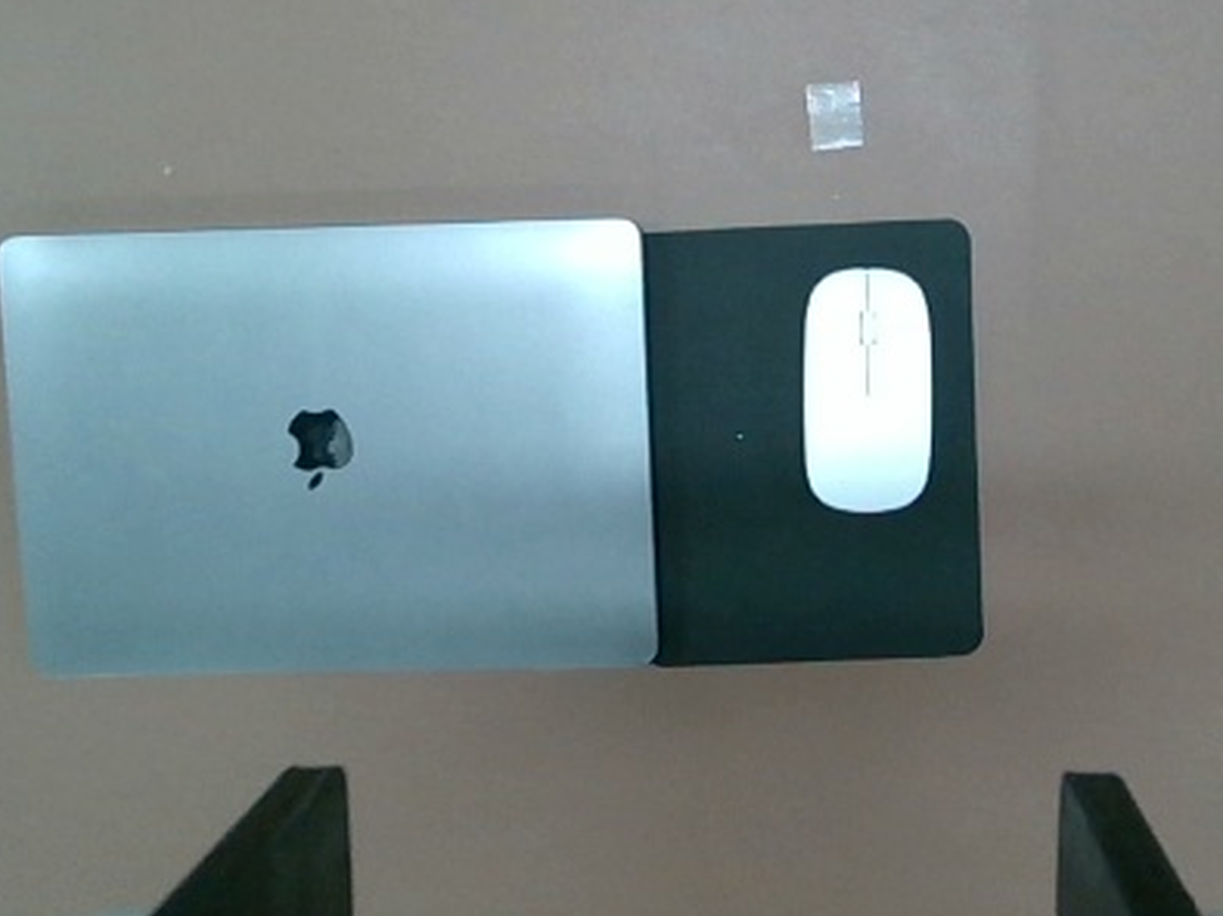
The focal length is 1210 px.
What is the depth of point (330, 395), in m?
0.556
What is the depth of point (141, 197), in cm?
56.4
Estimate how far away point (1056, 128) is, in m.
0.552
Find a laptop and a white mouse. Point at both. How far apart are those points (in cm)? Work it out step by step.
Laptop: at (315, 448), depth: about 55.8 cm
White mouse: at (867, 355), depth: about 56.0 cm
Difference in the image plane: about 26.0 cm
Depth difference = 56.0 - 55.8 = 0.2 cm
Total distance = sqrt(difference in the image plane^2 + depth difference^2) = sqrt(26.0^2 + 0.2^2) = 26.0 cm
